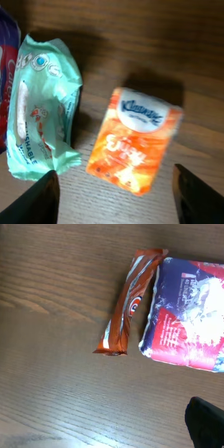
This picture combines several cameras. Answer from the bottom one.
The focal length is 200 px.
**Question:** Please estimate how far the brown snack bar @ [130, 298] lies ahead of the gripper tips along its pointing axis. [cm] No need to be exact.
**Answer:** 21 centimetres

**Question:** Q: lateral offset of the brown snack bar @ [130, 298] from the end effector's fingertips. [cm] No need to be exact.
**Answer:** right 6 centimetres

